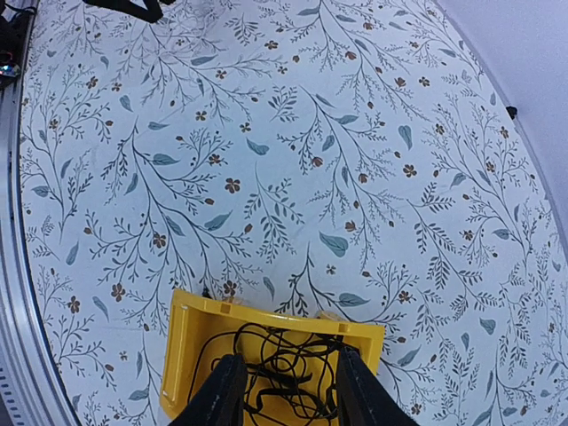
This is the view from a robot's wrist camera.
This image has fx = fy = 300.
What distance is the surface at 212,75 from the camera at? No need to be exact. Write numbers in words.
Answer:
Thirty-four centimetres
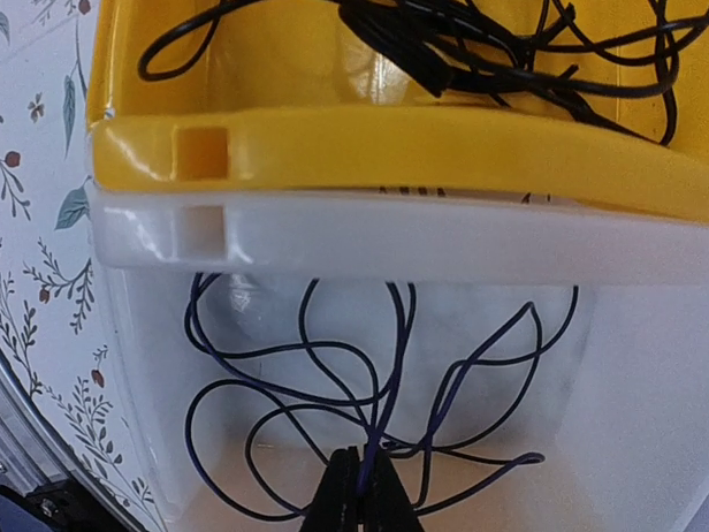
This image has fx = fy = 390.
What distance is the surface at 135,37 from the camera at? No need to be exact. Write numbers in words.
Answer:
Seven centimetres
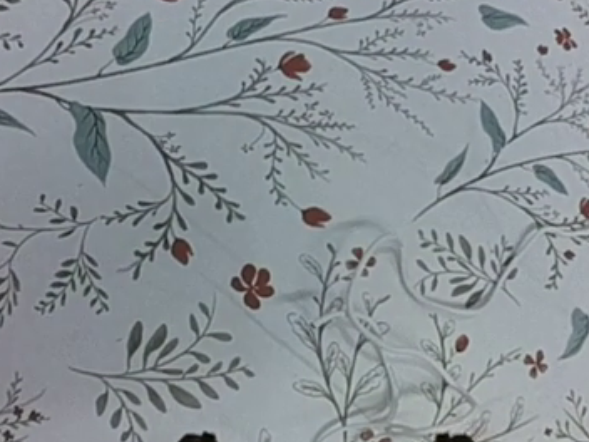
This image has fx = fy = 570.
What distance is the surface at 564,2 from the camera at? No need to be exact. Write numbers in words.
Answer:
Thirty-one centimetres
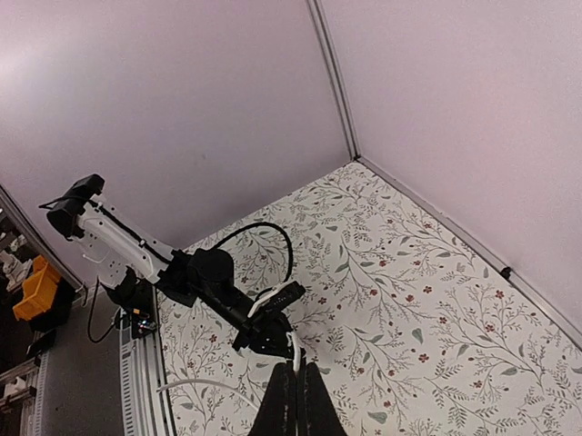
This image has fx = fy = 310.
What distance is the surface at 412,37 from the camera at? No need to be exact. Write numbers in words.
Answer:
Forty-nine centimetres
